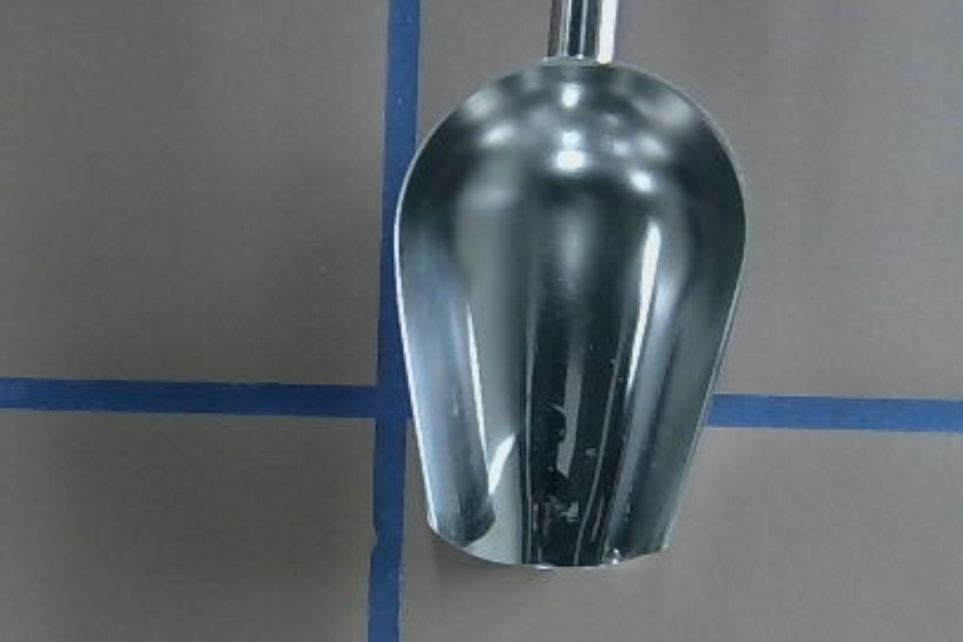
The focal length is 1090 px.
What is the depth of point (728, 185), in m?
0.296
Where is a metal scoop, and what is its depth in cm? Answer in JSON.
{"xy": [570, 317], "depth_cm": 31.1}
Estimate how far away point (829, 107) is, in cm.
34.1
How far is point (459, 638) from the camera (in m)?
0.338
